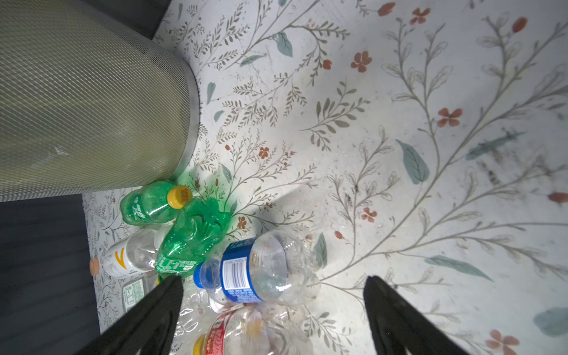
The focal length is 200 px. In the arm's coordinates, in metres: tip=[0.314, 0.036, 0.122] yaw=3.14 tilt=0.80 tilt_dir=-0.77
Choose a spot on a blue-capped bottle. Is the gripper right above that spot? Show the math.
Blue-capped bottle: at (265, 269)
Going straight down, the gripper lands at: (342, 237)
Gap right in the picture ~ -0.051 m
Gap up in the picture ~ -0.022 m
Picture right, in the arm's axes = (cos(yaw), sin(yaw)) = (cos(3.14), sin(3.14)) = (-1.000, 0.002)
Picture up, in the arm's axes = (-sin(yaw), cos(yaw)) = (-0.002, -1.000)
Move = gap right * picture right + gap up * picture up = -0.051 * (-1.000, 0.002) + (-0.022) * (-0.002, -1.000) = (0.051, 0.022) m
New position = tip + move = (0.314, 0.036) + (0.051, 0.022) = (0.365, 0.058) m
Length of the move = sqrt(0.051**2 + 0.022**2) = 0.056 m
Lined up (within 0.02 m)? 0.056 >= 0.02, so no
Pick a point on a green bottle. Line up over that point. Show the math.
Green bottle: at (152, 205)
Going straight down, the gripper lands at: (342, 237)
Gap right in the picture ~ -0.256 m
Gap up in the picture ~ 0.020 m
Picture right, in the arm's axes = (cos(yaw), sin(yaw)) = (cos(3.14), sin(3.14)) = (-1.000, 0.002)
Picture up, in the arm's axes = (-sin(yaw), cos(yaw)) = (-0.002, -1.000)
Move = gap right * picture right + gap up * picture up = -0.256 * (-1.000, 0.002) + 0.020 * (-0.002, -1.000) = (0.256, -0.021) m
New position = tip + move = (0.314, 0.036) + (0.256, -0.021) = (0.570, 0.015) m
Length of the move = sqrt(0.256**2 + (-0.021)**2) = 0.257 m
Lined up already (within 0.02 m)? 0.257 >= 0.02, so no
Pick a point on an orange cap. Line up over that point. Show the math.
Orange cap: at (180, 195)
Going straight down, the gripper lands at: (342, 237)
Gap right in the picture ~ -0.209 m
Gap up in the picture ~ 0.033 m
Picture right, in the arm's axes = (cos(yaw), sin(yaw)) = (cos(3.14), sin(3.14)) = (-1.000, 0.002)
Picture up, in the arm's axes = (-sin(yaw), cos(yaw)) = (-0.002, -1.000)
Move = gap right * picture right + gap up * picture up = -0.209 * (-1.000, 0.002) + 0.033 * (-0.002, -1.000) = (0.209, -0.033) m
New position = tip + move = (0.314, 0.036) + (0.209, -0.033) = (0.523, 0.003) m
Length of the move = sqrt(0.209**2 + (-0.033)**2) = 0.212 m
Lined up already (within 0.02 m)? 0.212 >= 0.02, so no
